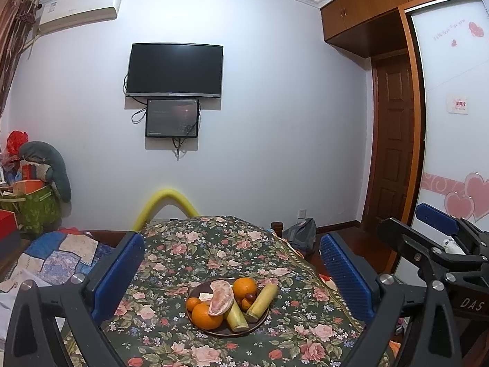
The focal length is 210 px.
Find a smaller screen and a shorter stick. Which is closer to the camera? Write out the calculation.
Smaller screen: at (172, 118), depth ~ 146.3 cm
Shorter stick: at (236, 316), depth ~ 36.3 cm
Compare the depths: 36.3 < 146.3
Closer to the camera: shorter stick
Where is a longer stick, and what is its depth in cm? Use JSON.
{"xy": [261, 302], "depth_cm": 40.9}
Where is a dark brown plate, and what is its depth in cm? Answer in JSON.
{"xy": [223, 329], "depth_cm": 36.2}
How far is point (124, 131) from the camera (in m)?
1.459
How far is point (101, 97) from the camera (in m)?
1.360
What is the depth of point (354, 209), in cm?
221.4
